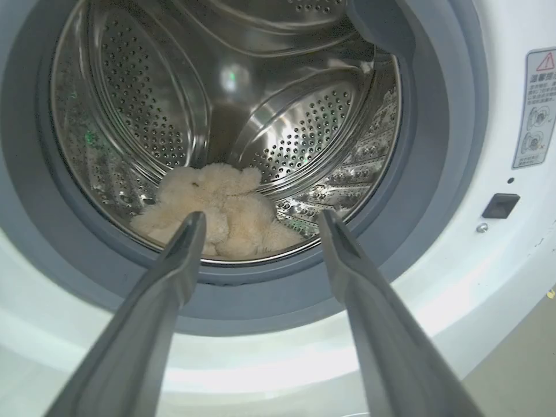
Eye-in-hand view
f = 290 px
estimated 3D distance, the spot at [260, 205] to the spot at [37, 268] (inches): 12
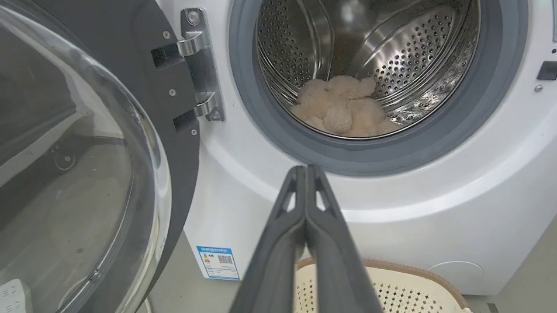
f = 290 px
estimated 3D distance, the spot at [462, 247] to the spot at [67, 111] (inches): 22
